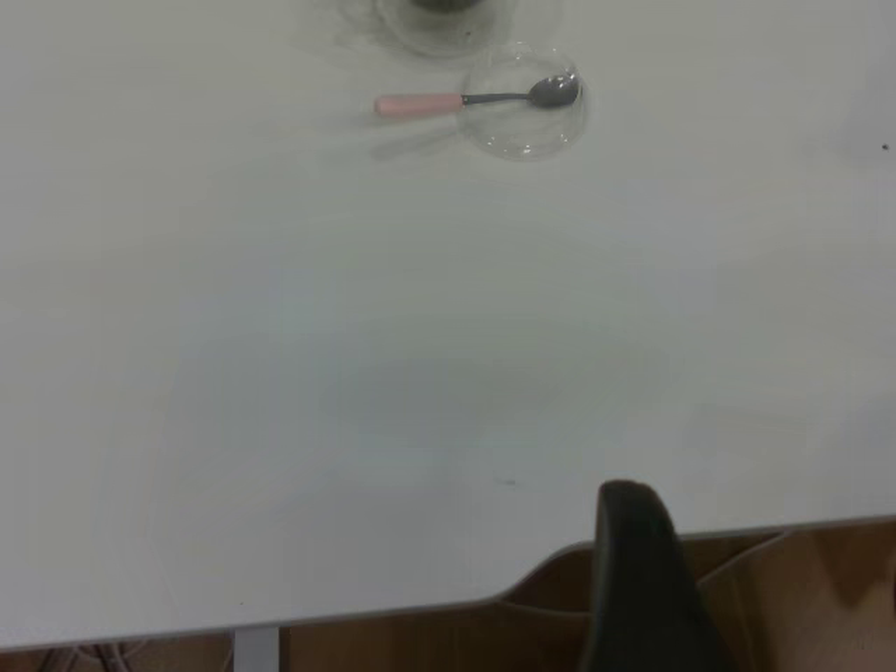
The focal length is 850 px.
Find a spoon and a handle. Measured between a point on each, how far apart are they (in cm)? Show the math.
Spoon: at (555, 91), depth: about 58.5 cm
Handle: at (434, 104), depth: about 57.8 cm
Difference in the image plane: about 8.2 cm
Depth difference = 58.5 - 57.8 = 0.7 cm
Distance = sqrt(difference in the image plane^2 + depth difference^2) = sqrt(8.2^2 + 0.7^2) = 8.2 cm
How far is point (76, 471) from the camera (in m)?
0.478
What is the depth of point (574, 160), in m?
0.565
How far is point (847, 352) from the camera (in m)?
0.510
